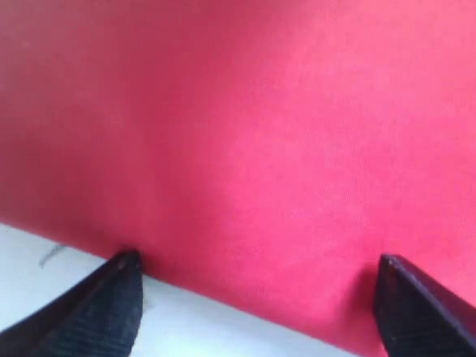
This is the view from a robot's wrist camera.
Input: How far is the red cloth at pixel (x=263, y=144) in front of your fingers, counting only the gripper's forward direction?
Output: 0.4 inches
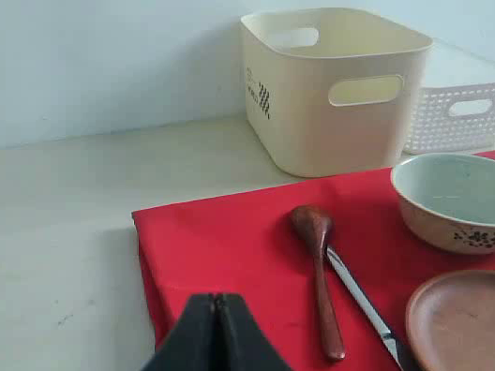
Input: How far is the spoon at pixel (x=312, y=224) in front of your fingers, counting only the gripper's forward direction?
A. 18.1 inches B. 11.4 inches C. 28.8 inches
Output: B
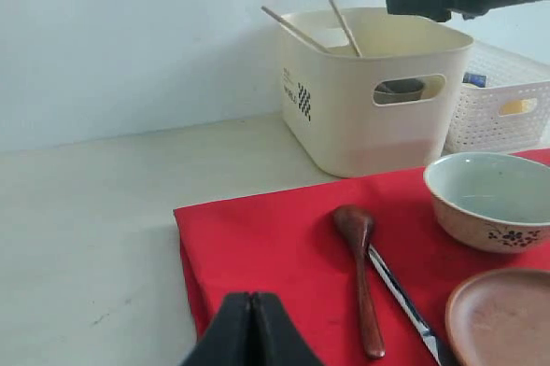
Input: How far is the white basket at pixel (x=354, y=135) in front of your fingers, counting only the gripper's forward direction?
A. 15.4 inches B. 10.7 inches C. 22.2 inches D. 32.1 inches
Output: A
